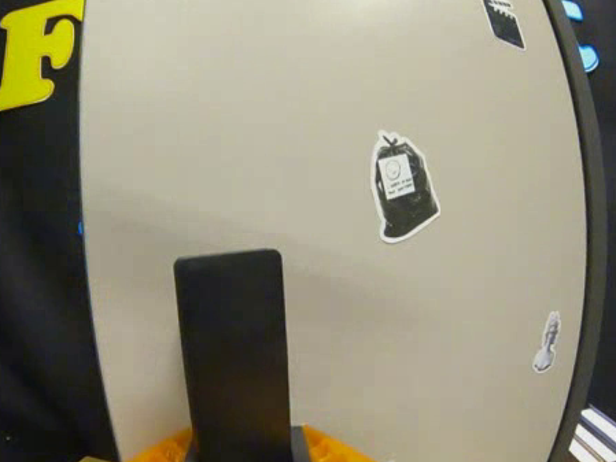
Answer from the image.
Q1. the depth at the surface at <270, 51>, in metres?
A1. 0.155 m

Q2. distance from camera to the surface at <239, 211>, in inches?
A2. 6.0 in

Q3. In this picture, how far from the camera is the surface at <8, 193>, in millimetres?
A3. 547 mm

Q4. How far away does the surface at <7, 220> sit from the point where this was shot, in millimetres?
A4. 543 mm

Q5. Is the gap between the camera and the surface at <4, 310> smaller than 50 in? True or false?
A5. true

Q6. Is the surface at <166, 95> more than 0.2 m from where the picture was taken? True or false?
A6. false

